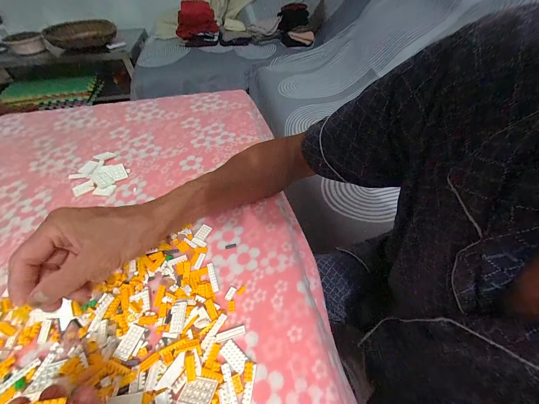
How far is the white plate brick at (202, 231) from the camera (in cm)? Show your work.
Edge pixels: (208, 225), (198, 239)
Actual span ≈ 2.5 cm
Span in the image = sqrt((208 - 198)^2 + (239 - 225)^2) = 17 px
Focal length ≈ 230 px
Depth = focal length * actual span / span in the image = 230 * 2.5 / 17 = 33.8 cm
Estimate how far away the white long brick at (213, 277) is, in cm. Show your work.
Edge pixels: (209, 263), (216, 292)
Actual span ≈ 3.9 cm
Span in the image = sqrt((216 - 209)^2 + (292 - 263)^2) = 30 px
Depth = focal length * actual span / span in the image = 230 * 3.9 / 30 = 29.9 cm
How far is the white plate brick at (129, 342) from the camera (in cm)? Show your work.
Edge pixels: (139, 325), (118, 358)
Actual span ≈ 4.3 cm
Span in the image = sqrt((139 - 118)^2 + (358 - 325)^2) = 39 px
Depth = focal length * actual span / span in the image = 230 * 4.3 / 39 = 25.4 cm
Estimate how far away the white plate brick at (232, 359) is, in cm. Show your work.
Edge pixels: (222, 346), (243, 371)
Actual span ≈ 3.4 cm
Span in the image = sqrt((243 - 222)^2 + (371 - 346)^2) = 33 px
Depth = focal length * actual span / span in the image = 230 * 3.4 / 33 = 23.7 cm
